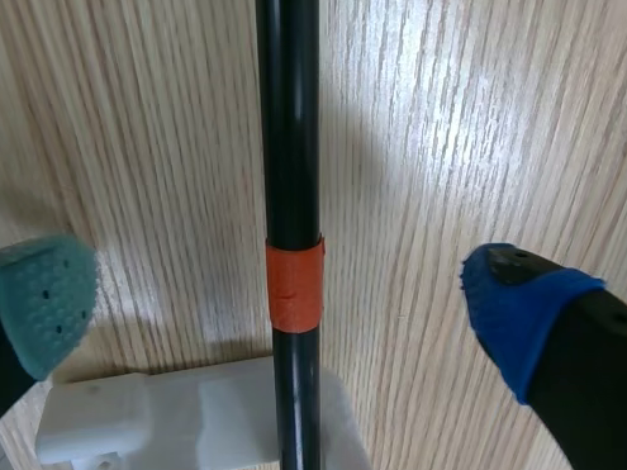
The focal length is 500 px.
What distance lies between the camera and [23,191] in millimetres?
112

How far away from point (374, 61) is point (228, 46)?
0.033m

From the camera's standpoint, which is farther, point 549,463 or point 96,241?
point 549,463

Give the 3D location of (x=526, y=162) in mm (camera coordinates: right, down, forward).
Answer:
(61, -21, 140)

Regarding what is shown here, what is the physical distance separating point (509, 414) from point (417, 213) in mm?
118

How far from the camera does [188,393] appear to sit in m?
0.141

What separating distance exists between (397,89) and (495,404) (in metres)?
0.142

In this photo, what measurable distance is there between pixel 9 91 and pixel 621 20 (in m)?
0.145

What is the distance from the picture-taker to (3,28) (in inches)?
3.77

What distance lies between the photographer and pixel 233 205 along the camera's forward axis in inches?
4.96

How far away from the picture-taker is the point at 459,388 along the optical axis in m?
0.187

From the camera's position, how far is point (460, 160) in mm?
135

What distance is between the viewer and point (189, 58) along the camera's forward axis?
0.348ft

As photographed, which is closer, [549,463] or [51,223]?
[51,223]

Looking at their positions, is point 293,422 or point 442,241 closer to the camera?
point 293,422

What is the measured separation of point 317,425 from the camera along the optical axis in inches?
4.88

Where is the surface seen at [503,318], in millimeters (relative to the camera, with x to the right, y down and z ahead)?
(37, 16, 96)
